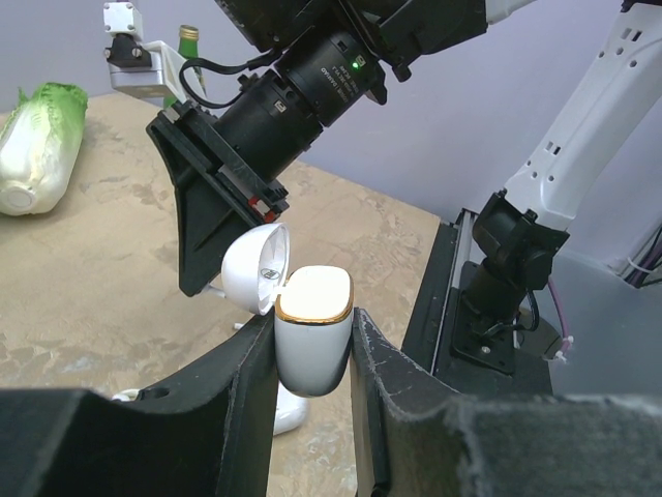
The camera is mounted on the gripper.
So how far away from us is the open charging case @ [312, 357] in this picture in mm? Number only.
110
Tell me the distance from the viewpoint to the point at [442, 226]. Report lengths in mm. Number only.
694
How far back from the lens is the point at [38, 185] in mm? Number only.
421
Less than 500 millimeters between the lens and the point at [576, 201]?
Yep.
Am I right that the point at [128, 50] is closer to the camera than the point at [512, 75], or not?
Yep.
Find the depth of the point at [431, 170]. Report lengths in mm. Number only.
740
